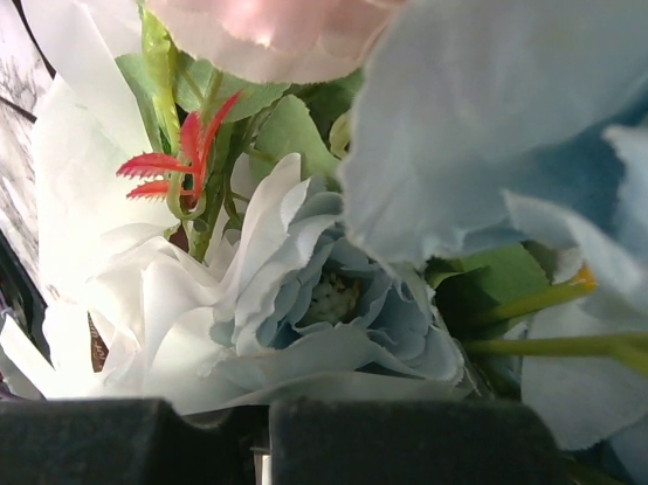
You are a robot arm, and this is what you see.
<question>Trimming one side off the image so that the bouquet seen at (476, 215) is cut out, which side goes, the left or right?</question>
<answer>Right.</answer>
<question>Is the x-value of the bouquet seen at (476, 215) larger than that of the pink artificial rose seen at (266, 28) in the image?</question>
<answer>Yes.</answer>
